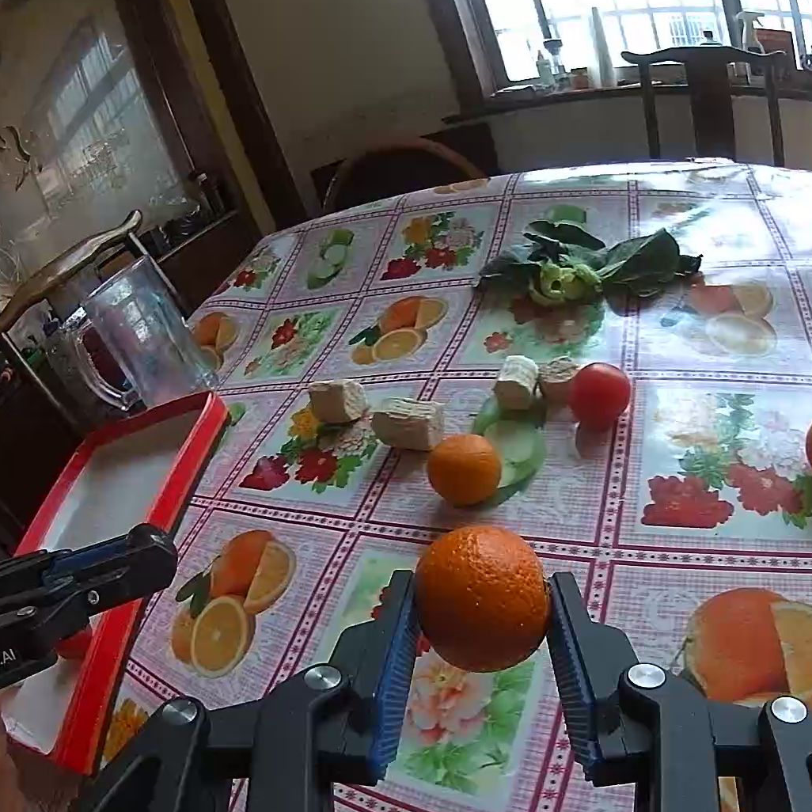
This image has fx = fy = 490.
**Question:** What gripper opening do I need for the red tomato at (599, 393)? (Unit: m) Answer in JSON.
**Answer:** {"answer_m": 0.031}

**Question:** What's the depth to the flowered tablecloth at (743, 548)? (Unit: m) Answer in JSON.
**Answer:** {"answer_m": 0.177}

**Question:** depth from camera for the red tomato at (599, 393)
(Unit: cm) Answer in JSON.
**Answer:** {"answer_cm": 23.4}

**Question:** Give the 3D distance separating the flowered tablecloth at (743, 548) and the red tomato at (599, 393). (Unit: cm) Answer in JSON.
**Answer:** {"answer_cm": 10.2}

